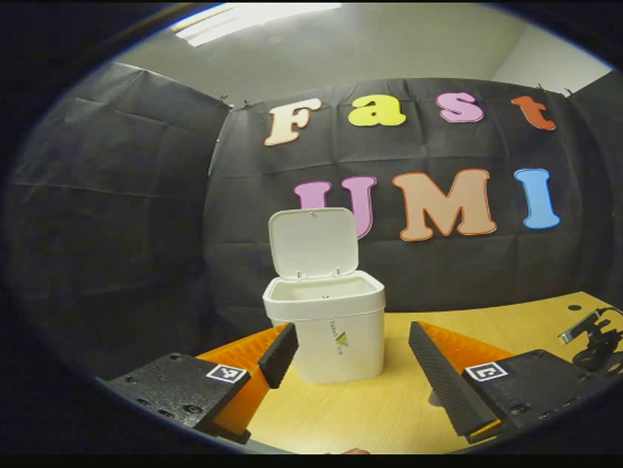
* **the point at (x=371, y=186) camera range (mm):** 767
* **the point at (x=395, y=108) camera range (mm):** 756
* **the point at (x=383, y=117) camera range (mm):** 771
* **the point at (x=339, y=139) camera range (mm):** 822
* **the point at (x=488, y=218) camera range (mm):** 606
* **the point at (x=264, y=312) camera range (mm):** 934
